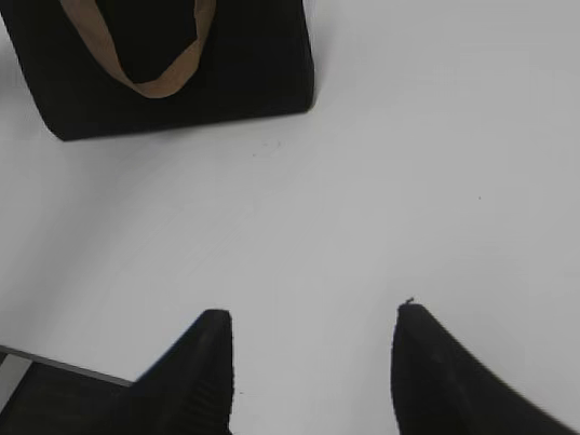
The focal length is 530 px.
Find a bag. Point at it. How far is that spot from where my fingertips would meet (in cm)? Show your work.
Where the fingertips would meet: at (315, 350), depth ~ 12.1 cm
Bag: at (242, 54), depth ~ 39.7 cm
Forward = object depth - fingertip depth = 39.7 - 12.1 = 27.6 cm
Right of the fingertips ~ -5.7 cm
Down from the fingertips ~ -16.4 cm
Distance = sqrt(forward**2 + right**2 + down**2) = sqrt(27.6**2 + (-5.7)**2 + (-16.4)**2) = 32.6 cm
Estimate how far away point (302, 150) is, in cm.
39.7
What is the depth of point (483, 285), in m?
0.313
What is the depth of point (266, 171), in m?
0.391
